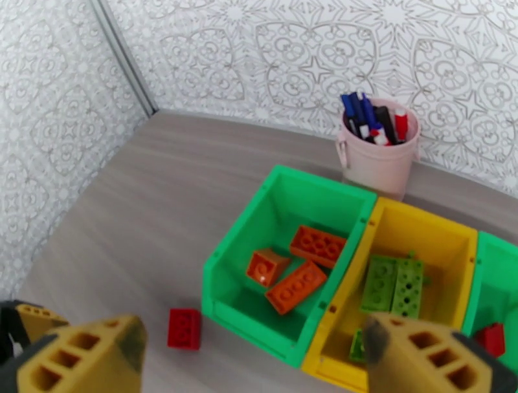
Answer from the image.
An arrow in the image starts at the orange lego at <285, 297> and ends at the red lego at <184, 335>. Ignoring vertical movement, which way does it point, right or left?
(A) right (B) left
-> B
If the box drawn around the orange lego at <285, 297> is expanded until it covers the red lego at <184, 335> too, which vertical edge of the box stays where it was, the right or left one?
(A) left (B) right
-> B
